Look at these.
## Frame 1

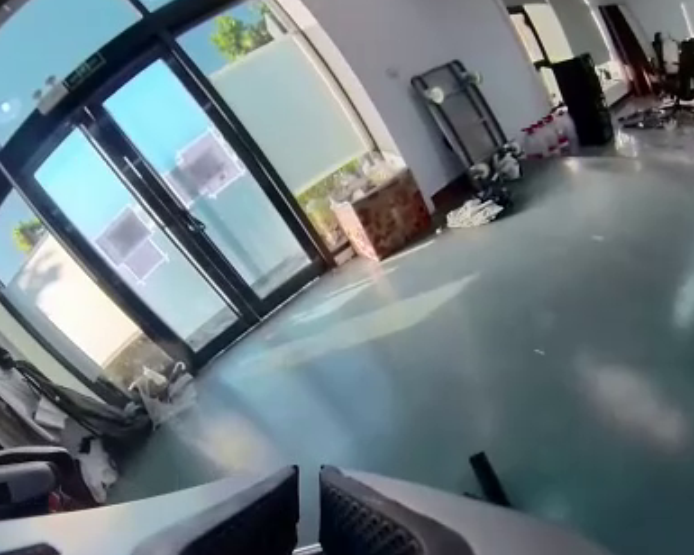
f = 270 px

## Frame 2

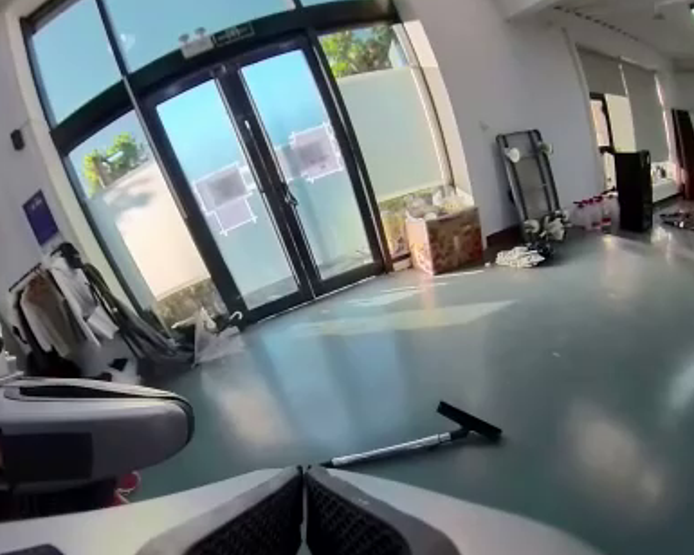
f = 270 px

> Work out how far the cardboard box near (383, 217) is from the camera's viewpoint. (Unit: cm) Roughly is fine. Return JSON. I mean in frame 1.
{"value_cm": 214}
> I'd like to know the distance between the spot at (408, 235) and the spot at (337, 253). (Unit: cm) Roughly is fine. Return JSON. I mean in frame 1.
{"value_cm": 66}
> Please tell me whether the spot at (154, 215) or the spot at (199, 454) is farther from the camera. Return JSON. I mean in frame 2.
{"value": "spot at (154, 215)"}
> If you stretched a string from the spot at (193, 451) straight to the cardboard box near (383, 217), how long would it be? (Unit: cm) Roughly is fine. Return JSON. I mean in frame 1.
{"value_cm": 210}
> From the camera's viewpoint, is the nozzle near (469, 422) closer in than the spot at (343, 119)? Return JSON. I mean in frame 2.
{"value": true}
